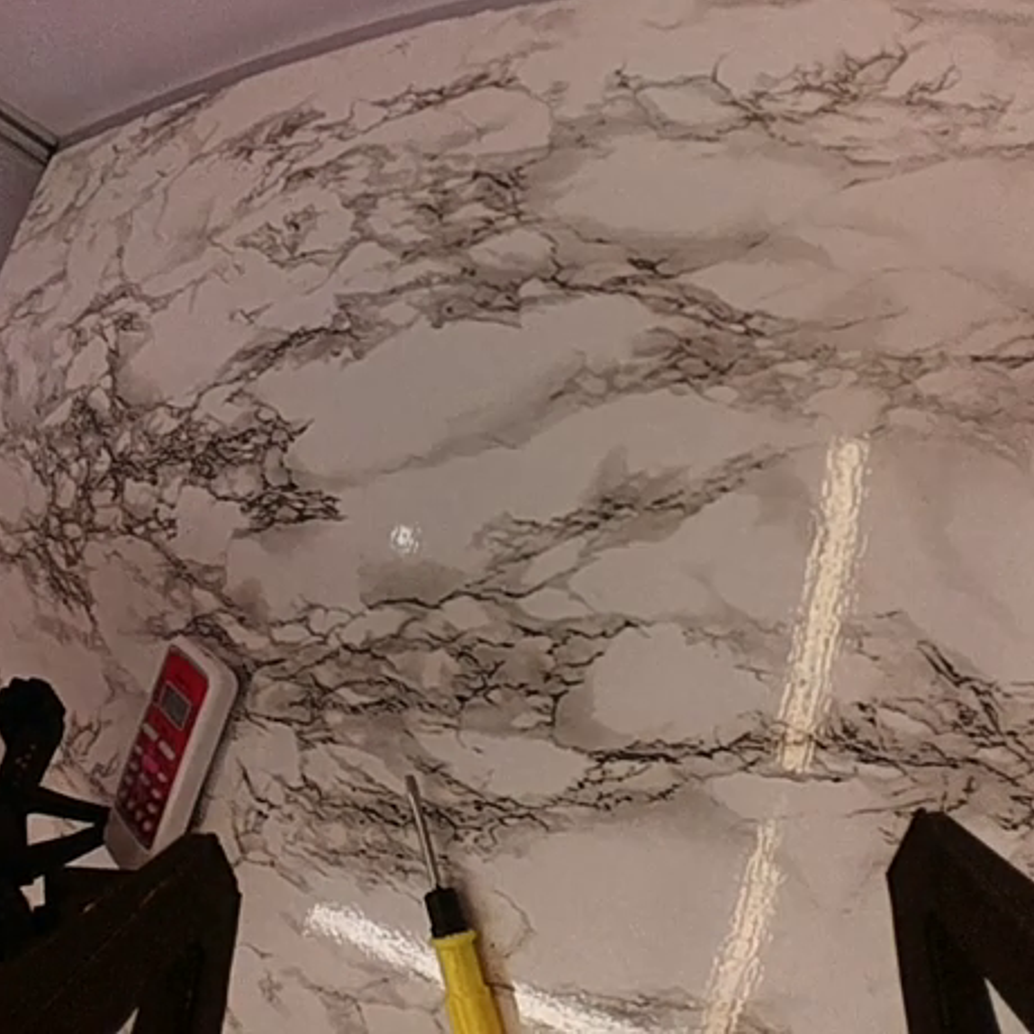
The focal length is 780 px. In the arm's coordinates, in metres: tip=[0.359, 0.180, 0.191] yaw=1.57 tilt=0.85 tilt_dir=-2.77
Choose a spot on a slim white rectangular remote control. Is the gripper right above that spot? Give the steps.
Slim white rectangular remote control: pixel (174, 747)
Where the gripper would land: (757, 780)
Gap right in the image: about -0.272 m
Gap up in the image: about 0.005 m
Image right, in the arm's axes = (cos(yaw), sin(yaw)) = (cos(1.57), sin(1.57)) = (0.001, 1.000)
Image up, in the arm's axes = (-sin(yaw), cos(yaw)) = (-1.000, 0.001)
Move = gap right * image right + gap up * image up = -0.272 * (0.001, 1.000) + 0.005 * (-1.000, 0.001) = (-0.005, -0.272) m
Target = tip + move = (0.359, 0.180) + (-0.005, -0.272) = (0.354, -0.092) m
Length of the move = sqrt((-0.005)^2 + (-0.272)^2) = 0.272 m
Lined up (within 0.02 m)? 0.272 >= 0.02, so no
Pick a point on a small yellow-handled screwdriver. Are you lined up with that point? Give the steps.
Small yellow-handled screwdriver: pixel (459, 976)
Where the gripper would land: (757, 780)
Gap right in the image: about -0.113 m
Gap up in the image: about -0.080 m
Image right, in the arm's axes = (cos(yaw), sin(yaw)) = (cos(1.57), sin(1.57)) = (0.001, 1.000)
Image up, in the arm's axes = (-sin(yaw), cos(yaw)) = (-1.000, 0.001)
Move = gap right * image right + gap up * image up = -0.113 * (0.001, 1.000) + (-0.080) * (-1.000, 0.001) = (0.080, -0.113) m
Target = tip + move = (0.359, 0.180) + (0.080, -0.113) = (0.439, 0.067) m
Length of the move = sqrt(0.080^2 + (-0.113)^2) = 0.138 m
Lined up (within 0.02 m)? 0.138 >= 0.02, so no
